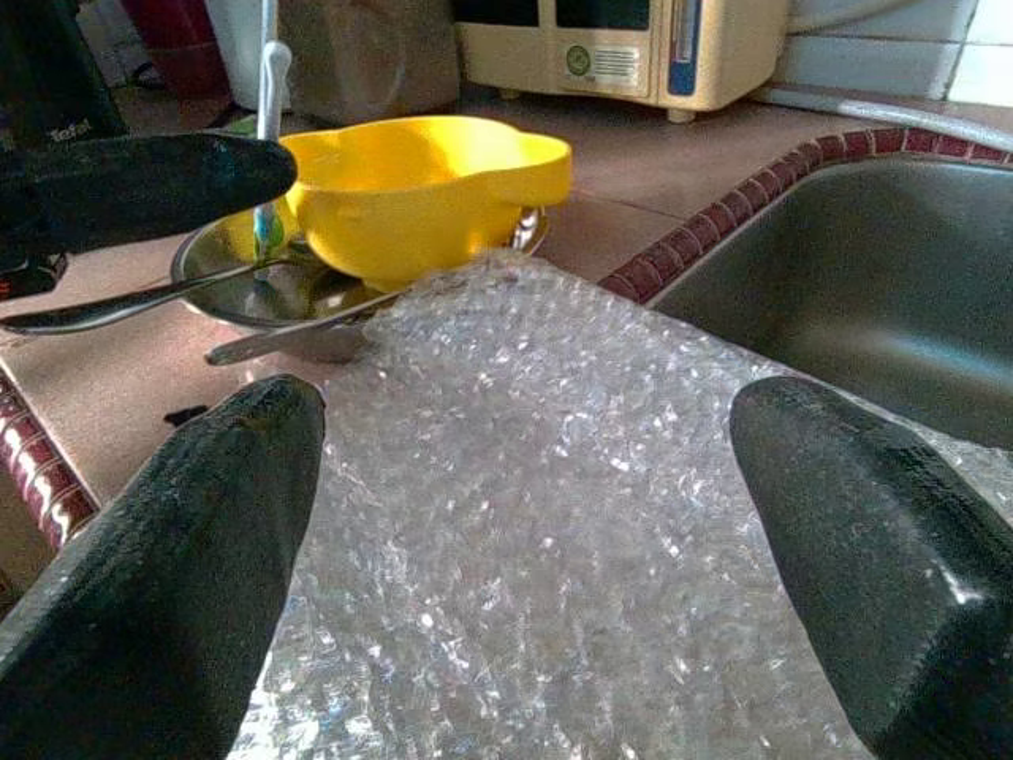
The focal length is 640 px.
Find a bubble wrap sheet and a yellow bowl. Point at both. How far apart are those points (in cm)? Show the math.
Bubble wrap sheet: pixel (535, 573), depth: about 13.1 cm
Yellow bowl: pixel (399, 198), depth: about 23.6 cm
Gap in the image plane: about 11.5 cm
Depth gap = 23.6 - 13.1 = 10.5 cm
Distance = sqrt(gap in the image plane^2 + depth gap^2) = sqrt(11.5^2 + 10.5^2) = 15.6 cm
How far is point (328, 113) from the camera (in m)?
0.484
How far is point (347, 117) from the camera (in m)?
0.469
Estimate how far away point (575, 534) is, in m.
0.137
